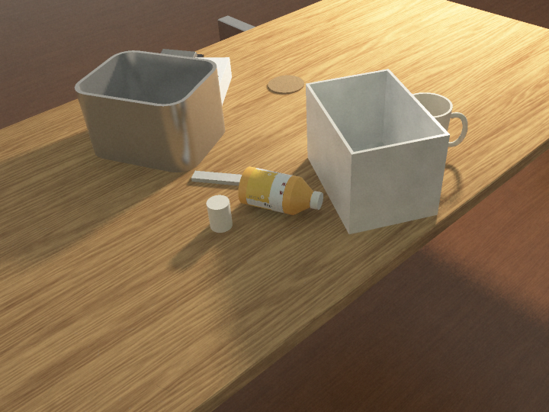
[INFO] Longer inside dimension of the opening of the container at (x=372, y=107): 22.4 cm
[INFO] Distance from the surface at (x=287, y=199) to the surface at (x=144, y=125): 31.6 cm
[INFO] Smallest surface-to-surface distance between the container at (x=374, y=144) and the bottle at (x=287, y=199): 2.1 cm
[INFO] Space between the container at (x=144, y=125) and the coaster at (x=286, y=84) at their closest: 17.1 cm
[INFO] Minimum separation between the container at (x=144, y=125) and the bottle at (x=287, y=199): 14.3 cm
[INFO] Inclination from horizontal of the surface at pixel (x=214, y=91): 90°
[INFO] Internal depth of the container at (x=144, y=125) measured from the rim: 13.9 cm
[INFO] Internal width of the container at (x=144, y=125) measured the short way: 17.8 cm
